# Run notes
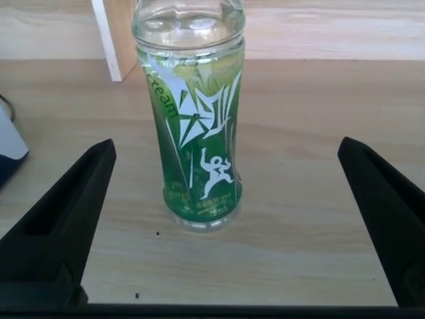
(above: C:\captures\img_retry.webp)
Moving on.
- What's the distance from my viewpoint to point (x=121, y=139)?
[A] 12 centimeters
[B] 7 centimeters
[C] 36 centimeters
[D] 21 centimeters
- [C]
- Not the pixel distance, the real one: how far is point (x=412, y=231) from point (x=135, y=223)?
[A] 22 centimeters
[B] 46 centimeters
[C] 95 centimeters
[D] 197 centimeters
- [A]
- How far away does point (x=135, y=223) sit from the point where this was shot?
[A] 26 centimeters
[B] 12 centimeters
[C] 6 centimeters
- [A]
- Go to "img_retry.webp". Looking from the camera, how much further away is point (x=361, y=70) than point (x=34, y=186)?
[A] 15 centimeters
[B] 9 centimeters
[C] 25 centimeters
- [A]
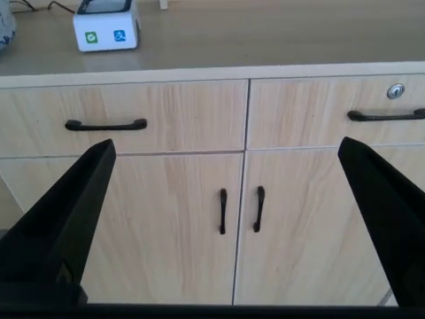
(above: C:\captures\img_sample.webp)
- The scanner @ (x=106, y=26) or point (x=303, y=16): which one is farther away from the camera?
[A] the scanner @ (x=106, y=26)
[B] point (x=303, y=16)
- [B]
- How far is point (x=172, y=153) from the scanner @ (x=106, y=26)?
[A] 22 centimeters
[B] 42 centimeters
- [A]
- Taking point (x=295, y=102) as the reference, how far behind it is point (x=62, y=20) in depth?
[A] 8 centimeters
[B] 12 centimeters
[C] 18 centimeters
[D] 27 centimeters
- [C]
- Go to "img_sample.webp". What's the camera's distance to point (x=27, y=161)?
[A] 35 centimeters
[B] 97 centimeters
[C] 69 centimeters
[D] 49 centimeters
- [D]
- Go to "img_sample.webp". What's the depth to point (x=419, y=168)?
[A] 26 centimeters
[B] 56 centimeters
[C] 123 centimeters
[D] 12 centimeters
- [B]
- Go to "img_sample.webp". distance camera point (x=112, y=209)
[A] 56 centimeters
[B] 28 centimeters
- [A]
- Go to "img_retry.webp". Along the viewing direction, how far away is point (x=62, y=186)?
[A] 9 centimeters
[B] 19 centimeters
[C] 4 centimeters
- [A]
